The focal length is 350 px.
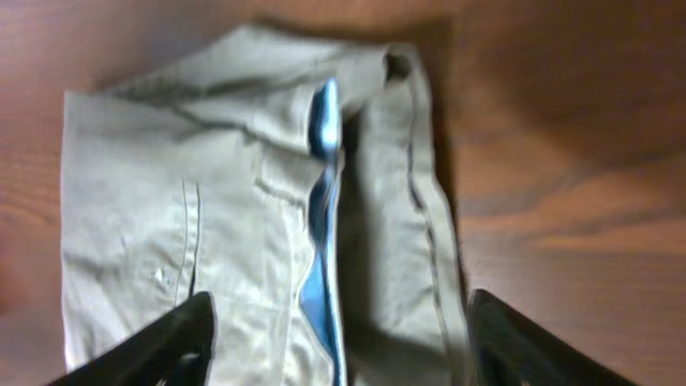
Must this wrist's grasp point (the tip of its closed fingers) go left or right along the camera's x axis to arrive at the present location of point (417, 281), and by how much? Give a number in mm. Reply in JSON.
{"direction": "right", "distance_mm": 41}

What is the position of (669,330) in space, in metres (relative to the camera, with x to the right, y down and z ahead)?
(0.134, 0.057, 0.140)

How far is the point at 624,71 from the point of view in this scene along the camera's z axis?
5.50 inches

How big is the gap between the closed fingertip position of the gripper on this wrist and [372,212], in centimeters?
10.0

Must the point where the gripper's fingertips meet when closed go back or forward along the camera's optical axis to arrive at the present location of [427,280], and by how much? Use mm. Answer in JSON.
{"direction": "forward", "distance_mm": 87}

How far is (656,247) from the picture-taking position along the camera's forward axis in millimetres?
140

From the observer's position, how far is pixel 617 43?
140mm

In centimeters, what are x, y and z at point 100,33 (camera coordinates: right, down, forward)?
(-19.6, -12.9, 28.1)

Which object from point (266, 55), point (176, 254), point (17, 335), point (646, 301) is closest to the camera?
point (646, 301)

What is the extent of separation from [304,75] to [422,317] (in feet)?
0.489

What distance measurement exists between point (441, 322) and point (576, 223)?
0.080m

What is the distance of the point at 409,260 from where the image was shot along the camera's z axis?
0.185 meters

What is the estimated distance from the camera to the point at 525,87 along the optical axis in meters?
0.155

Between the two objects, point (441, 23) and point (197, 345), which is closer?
point (197, 345)

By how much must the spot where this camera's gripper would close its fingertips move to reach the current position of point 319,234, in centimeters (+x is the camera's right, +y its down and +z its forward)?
(-1.0, -1.4, 7.6)

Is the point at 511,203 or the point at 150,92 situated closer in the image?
the point at 511,203

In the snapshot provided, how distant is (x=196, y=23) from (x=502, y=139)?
0.687 ft

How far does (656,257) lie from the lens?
0.140 metres

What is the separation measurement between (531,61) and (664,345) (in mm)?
130

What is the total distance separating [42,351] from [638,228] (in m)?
0.514

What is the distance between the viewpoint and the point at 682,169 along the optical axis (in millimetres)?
135

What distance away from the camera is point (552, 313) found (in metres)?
0.158

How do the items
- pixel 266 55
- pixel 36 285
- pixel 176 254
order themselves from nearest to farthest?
pixel 266 55, pixel 176 254, pixel 36 285

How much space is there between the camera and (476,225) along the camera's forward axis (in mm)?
169

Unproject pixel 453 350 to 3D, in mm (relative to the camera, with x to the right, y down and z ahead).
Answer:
(59, 82, 178)

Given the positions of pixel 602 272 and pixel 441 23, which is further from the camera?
pixel 441 23

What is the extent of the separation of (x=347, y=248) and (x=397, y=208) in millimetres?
37
